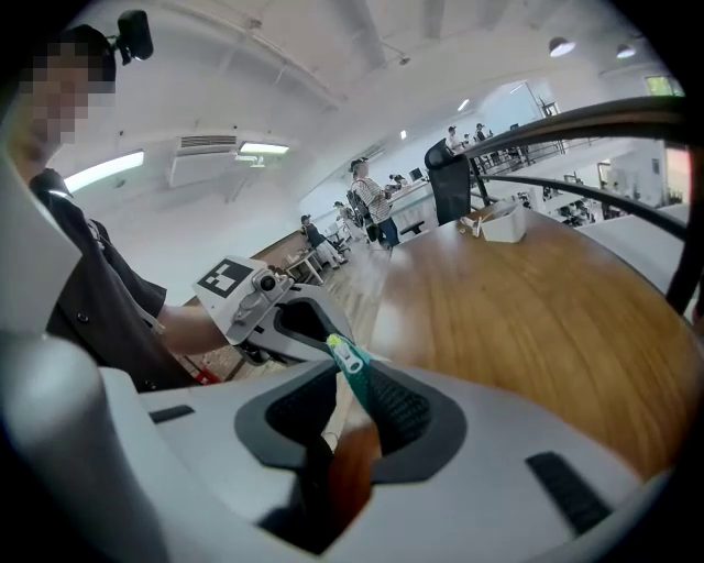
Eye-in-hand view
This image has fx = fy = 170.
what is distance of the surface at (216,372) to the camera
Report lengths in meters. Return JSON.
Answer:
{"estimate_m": 2.01}
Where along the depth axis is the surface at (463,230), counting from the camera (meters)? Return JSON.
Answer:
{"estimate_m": 0.58}
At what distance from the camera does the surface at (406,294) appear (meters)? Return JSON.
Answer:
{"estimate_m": 0.47}
